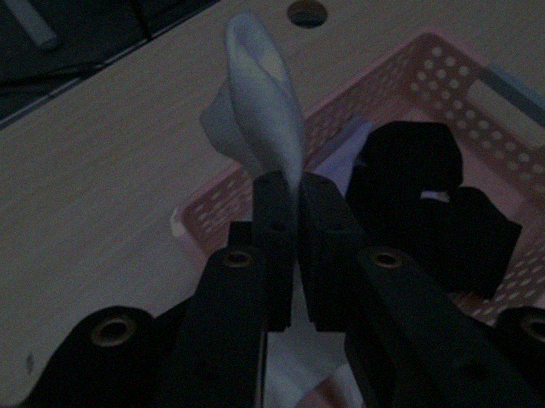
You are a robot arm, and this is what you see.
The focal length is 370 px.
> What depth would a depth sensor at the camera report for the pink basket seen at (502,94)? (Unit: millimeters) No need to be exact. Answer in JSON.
{"result_mm": 319}
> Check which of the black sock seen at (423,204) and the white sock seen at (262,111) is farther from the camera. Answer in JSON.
{"result": "black sock"}
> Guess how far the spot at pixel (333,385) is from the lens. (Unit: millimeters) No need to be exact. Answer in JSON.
{"result_mm": 255}
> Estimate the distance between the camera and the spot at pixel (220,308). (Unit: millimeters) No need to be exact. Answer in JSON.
{"result_mm": 62}
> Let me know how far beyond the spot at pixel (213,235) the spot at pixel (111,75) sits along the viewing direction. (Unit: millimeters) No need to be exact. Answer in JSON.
{"result_mm": 79}
